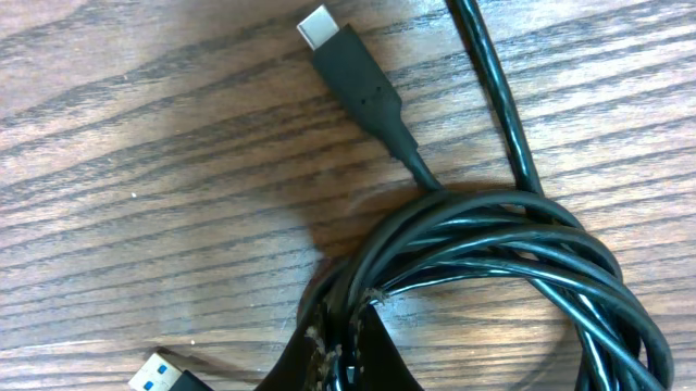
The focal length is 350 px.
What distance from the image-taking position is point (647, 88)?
0.292ft

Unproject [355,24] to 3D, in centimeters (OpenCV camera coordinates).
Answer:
(0.1, -4.1, 8.3)

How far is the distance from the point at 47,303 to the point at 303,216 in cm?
9.6

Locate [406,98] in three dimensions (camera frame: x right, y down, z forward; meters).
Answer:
(0.014, -0.025, 0.090)

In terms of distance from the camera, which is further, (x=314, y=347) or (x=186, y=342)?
(x=186, y=342)

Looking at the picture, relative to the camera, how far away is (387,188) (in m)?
0.101

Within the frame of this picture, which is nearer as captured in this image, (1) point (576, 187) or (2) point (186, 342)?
(1) point (576, 187)

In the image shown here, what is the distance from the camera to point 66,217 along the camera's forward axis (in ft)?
0.346

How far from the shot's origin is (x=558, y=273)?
0.321ft

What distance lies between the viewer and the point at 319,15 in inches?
3.22

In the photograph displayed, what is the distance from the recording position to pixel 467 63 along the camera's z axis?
0.285ft

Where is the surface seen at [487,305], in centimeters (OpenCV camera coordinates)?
(4.7, 3.7, 11.9)

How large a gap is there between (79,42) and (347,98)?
6.7 cm

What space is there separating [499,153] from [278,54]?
0.064 meters

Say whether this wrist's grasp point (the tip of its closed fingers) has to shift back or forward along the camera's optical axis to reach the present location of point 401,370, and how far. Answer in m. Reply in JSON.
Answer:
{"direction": "back", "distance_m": 0.035}

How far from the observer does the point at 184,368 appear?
132mm

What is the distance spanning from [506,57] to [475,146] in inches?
0.91

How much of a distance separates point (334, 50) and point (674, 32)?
0.081m

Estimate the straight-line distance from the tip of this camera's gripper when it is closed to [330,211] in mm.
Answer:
31

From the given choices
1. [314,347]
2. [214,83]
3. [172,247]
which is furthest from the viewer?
[172,247]

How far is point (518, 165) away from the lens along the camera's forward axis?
96 millimetres

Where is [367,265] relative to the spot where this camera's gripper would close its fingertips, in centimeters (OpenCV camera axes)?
(0.6, -1.5, 0.1)

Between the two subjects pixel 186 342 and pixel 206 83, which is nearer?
pixel 206 83

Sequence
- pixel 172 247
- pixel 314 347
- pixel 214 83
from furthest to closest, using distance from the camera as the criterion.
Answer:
pixel 172 247 → pixel 214 83 → pixel 314 347

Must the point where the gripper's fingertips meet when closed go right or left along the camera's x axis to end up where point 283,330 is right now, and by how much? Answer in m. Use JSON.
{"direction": "left", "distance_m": 0.022}

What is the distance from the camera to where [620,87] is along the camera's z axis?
0.089 m
